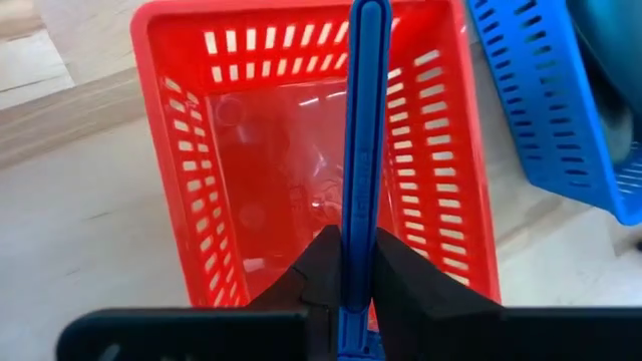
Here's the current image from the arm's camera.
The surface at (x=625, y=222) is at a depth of 15.3 cm.
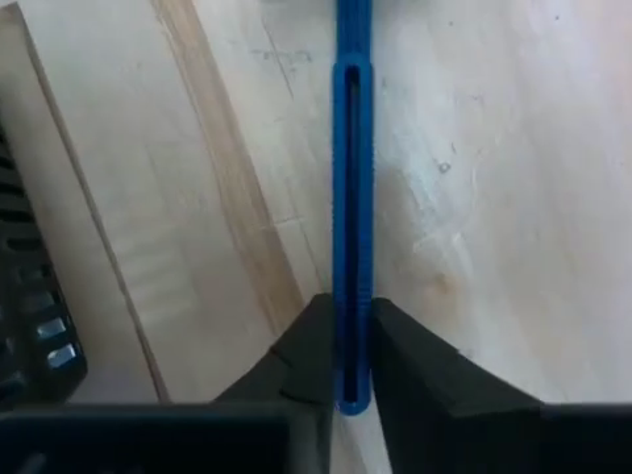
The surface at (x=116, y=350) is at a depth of 11.0 cm.
